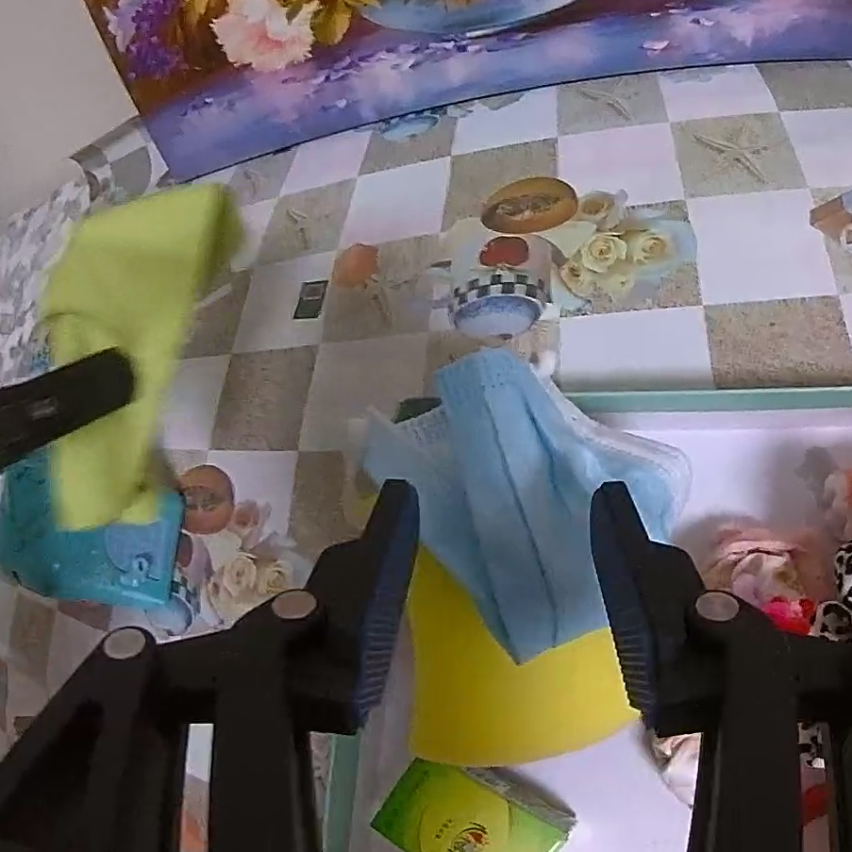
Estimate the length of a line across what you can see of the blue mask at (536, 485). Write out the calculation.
Real size ≈ 6.0 cm
Edges: (440, 561), (609, 429)
Size in pixels = √((609 - 440)² + (561 - 429)²) = 214 px
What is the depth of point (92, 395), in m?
0.134
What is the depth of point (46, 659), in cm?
25.7
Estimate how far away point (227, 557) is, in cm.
26.0
